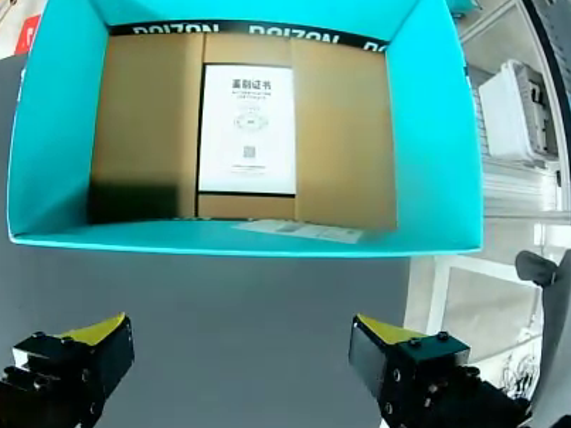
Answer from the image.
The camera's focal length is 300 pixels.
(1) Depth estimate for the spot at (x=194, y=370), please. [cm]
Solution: 34
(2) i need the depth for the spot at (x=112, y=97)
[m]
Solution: 0.32
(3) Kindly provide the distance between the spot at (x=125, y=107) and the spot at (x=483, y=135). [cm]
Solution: 76
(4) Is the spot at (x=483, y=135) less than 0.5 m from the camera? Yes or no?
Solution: No.
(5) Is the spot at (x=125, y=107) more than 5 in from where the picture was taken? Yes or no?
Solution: Yes.
